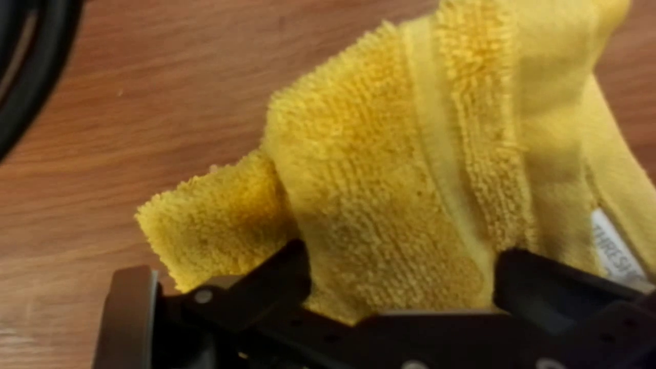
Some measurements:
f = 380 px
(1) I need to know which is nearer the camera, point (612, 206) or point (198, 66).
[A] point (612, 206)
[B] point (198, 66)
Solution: A
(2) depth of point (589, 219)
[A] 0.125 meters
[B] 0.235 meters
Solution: A
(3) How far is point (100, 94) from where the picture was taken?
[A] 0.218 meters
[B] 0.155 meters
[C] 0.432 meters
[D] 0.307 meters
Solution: B
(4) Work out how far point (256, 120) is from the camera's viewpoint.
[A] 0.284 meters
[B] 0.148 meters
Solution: B
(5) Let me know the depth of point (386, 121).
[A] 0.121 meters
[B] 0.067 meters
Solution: A
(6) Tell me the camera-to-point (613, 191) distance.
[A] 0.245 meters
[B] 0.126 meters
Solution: B
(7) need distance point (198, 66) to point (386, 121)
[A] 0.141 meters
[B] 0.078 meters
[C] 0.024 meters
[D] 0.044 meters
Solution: B
